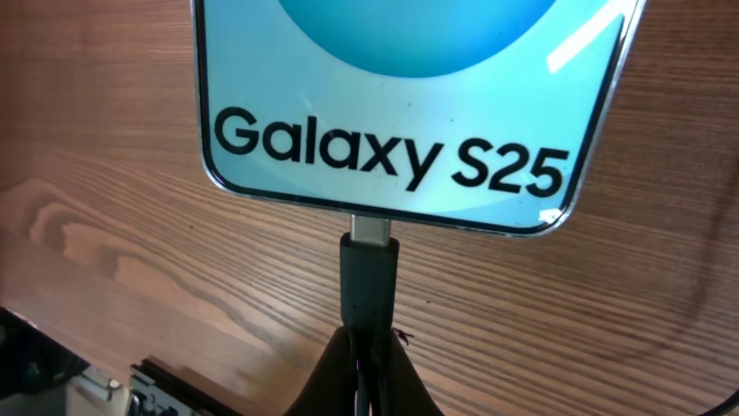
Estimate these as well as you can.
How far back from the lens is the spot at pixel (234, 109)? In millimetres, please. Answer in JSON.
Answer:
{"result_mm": 65}
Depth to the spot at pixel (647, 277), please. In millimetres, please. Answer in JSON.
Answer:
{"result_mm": 220}
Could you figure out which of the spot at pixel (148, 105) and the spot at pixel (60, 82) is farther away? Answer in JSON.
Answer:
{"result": "spot at pixel (60, 82)"}
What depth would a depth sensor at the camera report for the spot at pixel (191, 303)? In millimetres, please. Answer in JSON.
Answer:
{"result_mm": 407}
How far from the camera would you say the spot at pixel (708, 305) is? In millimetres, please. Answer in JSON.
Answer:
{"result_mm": 208}
